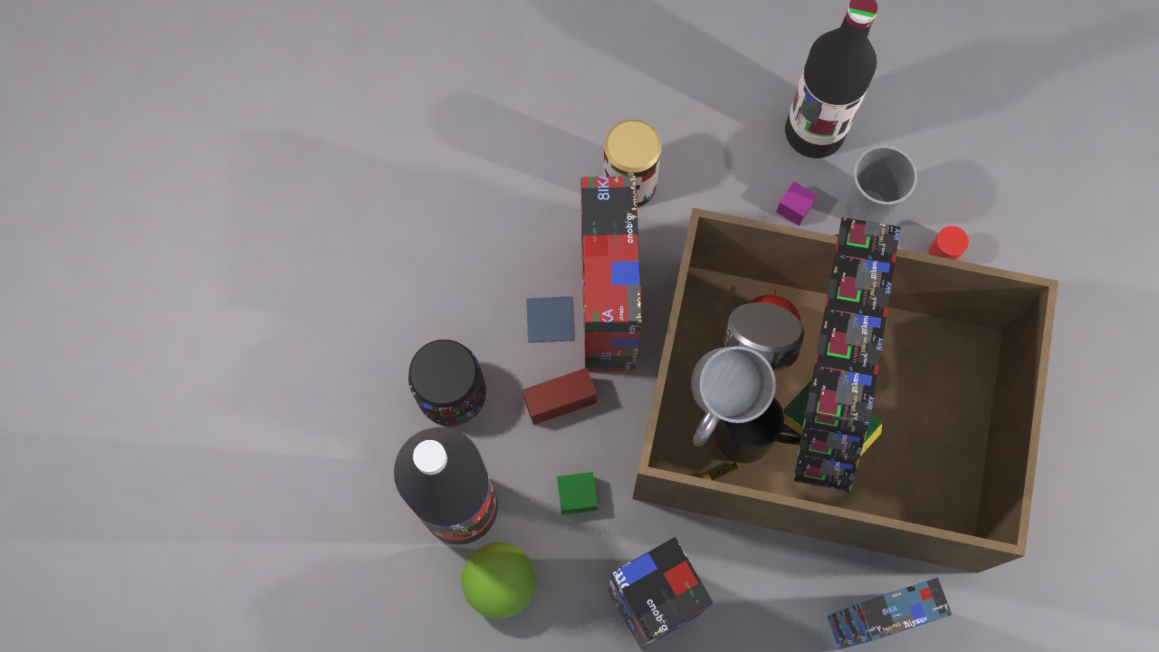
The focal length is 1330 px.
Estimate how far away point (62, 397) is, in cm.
157.1
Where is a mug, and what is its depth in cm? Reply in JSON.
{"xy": [731, 388], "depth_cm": 144.0}
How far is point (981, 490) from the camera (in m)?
1.528
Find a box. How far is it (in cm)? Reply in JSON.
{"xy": [658, 592], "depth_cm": 130.6}
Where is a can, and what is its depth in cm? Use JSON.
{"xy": [634, 156], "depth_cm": 152.2}
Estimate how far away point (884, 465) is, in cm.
154.0
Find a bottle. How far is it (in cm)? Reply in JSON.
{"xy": [833, 84], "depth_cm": 147.0}
